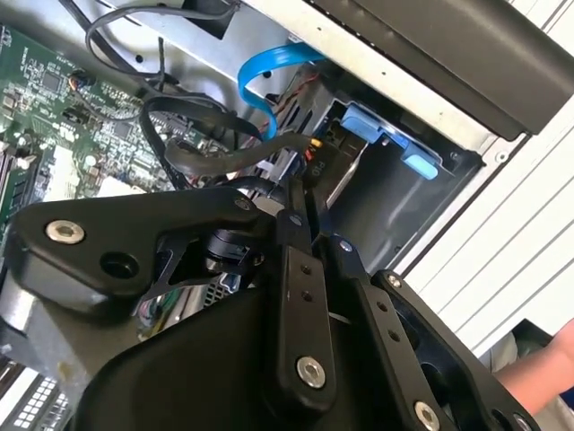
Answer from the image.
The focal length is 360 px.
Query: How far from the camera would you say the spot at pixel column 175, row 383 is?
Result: 6.0 cm
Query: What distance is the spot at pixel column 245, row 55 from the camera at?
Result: 19.0 cm
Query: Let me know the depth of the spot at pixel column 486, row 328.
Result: 41.3 cm
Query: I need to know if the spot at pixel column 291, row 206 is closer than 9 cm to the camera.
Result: no
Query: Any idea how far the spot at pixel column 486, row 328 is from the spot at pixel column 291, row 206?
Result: 38.8 cm
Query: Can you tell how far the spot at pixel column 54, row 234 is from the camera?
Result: 6.9 cm
